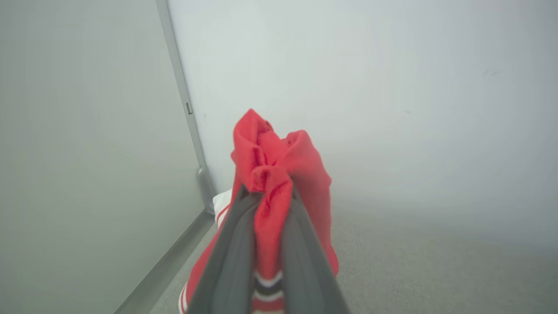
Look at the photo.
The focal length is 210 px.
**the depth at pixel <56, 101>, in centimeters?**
approx. 35.5 cm

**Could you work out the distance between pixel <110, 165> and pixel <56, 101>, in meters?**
approx. 0.158 m

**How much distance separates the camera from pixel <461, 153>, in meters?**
approx. 0.423 m

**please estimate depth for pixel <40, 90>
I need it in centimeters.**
approx. 33.3 cm

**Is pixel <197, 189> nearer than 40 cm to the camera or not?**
no

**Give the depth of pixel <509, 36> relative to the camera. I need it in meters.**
approx. 0.317 m

